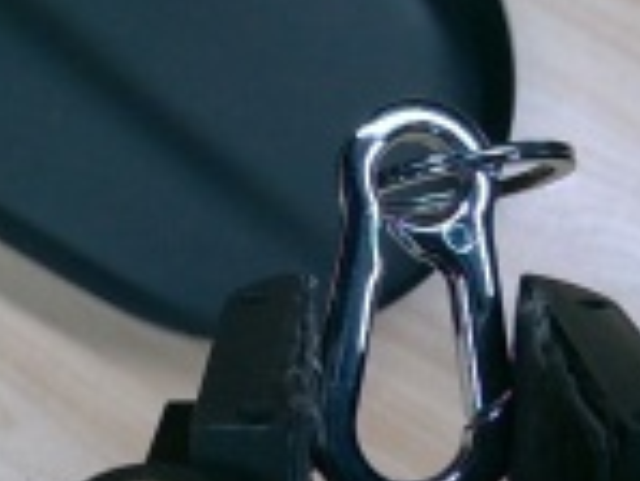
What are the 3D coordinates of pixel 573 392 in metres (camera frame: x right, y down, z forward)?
(0.023, 0.014, 0.084)

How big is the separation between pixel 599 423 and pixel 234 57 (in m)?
0.232

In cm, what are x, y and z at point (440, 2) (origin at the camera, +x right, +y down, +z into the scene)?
(3.9, -7.6, 30.5)

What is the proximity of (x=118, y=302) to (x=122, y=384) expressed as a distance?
0.024m

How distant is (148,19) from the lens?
0.292 meters

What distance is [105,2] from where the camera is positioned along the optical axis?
0.953ft

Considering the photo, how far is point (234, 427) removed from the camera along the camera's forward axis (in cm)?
7.7

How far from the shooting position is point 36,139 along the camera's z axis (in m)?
0.282

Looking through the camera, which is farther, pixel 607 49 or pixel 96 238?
pixel 607 49

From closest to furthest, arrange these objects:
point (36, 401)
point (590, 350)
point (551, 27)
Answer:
point (590, 350), point (36, 401), point (551, 27)

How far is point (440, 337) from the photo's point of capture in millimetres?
292

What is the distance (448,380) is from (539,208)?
6.3cm

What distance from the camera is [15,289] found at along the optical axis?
0.276 m

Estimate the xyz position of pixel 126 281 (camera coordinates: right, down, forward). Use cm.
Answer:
(-5.8, 1.3, 28.0)

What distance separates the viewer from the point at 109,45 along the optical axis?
0.947 feet

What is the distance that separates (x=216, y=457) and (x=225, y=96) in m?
0.224

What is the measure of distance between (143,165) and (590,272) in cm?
14.6

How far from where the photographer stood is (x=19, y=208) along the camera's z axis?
279 mm

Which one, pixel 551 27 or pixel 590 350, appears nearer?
pixel 590 350

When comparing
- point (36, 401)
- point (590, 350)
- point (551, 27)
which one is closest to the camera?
point (590, 350)

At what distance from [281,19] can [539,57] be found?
0.280 ft

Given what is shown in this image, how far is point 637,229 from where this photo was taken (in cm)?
30.8
